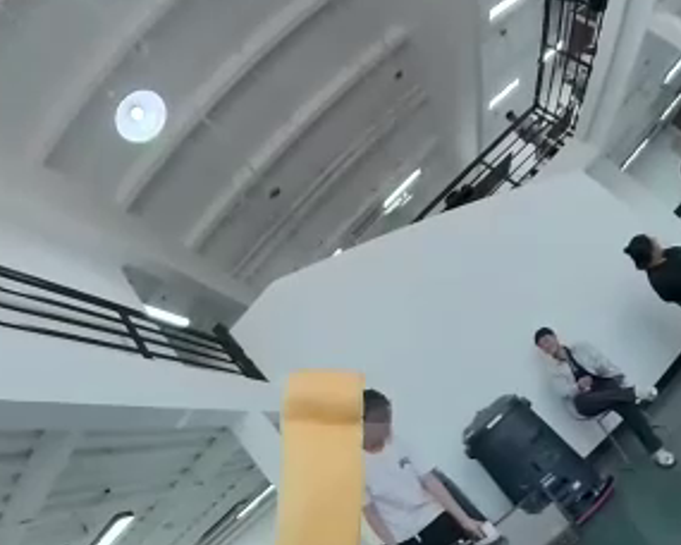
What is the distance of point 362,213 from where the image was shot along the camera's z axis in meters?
8.601

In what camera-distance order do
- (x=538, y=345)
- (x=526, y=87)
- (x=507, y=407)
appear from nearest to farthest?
(x=507, y=407)
(x=538, y=345)
(x=526, y=87)

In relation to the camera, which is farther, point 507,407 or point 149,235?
point 149,235

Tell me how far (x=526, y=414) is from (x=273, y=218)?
19.176 ft

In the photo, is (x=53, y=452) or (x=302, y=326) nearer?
(x=53, y=452)

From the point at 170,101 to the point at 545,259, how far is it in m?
4.889

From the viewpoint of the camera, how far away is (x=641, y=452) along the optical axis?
206.9cm

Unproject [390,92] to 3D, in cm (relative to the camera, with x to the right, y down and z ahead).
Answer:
(98.9, -355.6, 718.3)

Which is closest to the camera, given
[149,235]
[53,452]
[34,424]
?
[34,424]

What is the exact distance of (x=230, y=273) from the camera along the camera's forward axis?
7.011 metres

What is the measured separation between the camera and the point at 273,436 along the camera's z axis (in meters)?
2.562

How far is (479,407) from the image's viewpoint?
2957 millimetres

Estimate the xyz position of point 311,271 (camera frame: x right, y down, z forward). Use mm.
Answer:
(-309, -19, 3990)

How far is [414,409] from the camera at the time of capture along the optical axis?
121.77 inches

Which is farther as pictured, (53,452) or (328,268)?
(328,268)

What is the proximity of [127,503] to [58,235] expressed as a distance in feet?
9.163

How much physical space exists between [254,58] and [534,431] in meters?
5.500

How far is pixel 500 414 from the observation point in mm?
2299

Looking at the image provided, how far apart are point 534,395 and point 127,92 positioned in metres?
5.616

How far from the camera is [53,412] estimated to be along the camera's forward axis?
4.113ft

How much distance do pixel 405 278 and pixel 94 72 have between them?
165.04 inches

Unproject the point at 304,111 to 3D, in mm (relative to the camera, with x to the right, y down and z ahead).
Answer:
(-561, -2733, 6182)

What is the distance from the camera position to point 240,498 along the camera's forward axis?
4.841m
